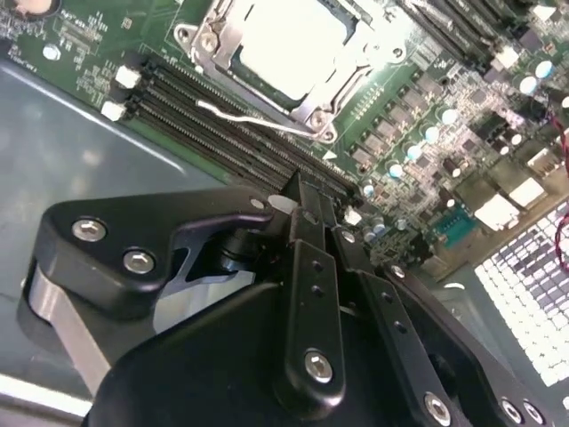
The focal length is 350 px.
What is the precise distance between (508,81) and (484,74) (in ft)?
0.104

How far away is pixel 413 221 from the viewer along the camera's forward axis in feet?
0.808

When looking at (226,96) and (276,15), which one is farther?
(226,96)

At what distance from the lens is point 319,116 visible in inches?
7.72

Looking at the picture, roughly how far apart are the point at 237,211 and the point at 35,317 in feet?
0.183

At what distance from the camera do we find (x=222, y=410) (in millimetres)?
56

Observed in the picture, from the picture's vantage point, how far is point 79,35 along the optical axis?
0.178 m

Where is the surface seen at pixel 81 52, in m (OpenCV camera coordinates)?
(-0.106, -0.083, 0.183)

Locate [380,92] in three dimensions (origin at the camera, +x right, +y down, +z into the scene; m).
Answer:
(0.054, -0.066, 0.195)

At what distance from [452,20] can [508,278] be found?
14.2 centimetres

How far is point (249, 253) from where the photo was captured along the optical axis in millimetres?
113

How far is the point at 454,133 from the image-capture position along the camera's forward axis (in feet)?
0.687

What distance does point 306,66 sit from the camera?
180 mm

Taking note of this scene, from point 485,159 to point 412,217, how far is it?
0.190ft

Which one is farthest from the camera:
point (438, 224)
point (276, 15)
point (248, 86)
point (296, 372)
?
point (438, 224)

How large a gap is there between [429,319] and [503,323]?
4.58 inches

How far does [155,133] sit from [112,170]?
40 millimetres

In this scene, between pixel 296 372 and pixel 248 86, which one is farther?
pixel 248 86

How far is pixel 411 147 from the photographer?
206 millimetres

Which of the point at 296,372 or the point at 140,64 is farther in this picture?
the point at 140,64

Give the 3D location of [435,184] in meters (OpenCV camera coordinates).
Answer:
(0.099, -0.017, 0.229)

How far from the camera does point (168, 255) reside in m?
0.078

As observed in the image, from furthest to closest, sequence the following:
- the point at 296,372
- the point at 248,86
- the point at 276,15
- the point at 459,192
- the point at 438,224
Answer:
the point at 438,224 → the point at 459,192 → the point at 248,86 → the point at 276,15 → the point at 296,372
